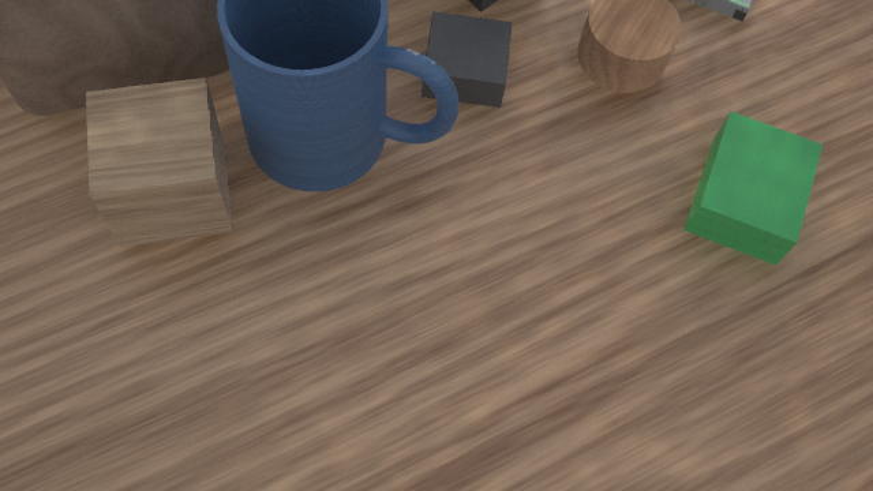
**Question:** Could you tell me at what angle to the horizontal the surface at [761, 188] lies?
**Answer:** 0°

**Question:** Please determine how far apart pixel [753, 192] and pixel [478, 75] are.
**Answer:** 5.9 in

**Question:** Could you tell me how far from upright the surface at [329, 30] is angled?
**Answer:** 0°

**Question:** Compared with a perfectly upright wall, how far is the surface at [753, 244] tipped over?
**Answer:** 0°

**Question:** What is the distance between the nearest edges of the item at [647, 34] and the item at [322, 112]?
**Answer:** 3.9 in

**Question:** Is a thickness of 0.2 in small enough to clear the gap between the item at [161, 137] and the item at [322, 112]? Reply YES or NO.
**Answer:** YES

